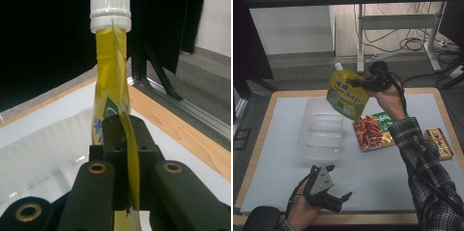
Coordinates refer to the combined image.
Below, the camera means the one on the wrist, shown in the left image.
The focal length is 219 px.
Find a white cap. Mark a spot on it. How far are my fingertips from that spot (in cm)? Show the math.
Where the fingertips would meet: pixel (119, 133), depth ≈ 11.2 cm
White cap: pixel (110, 14), depth ≈ 11.3 cm
Ahead = object depth - fingertip depth = 11.3 - 11.2 = 0.1 cm
Right of the fingertips ≈ -0.4 cm
Down from the fingertips ≈ -6.1 cm
Straight-line distance = sqrt(ahead^2 + right^2 + down^2) = sqrt(0.1^2 + (-0.4)^2 + (-6.1)^2) = 6.1 cm
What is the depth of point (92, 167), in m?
0.073
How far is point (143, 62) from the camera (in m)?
1.551
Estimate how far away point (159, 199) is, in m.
0.071
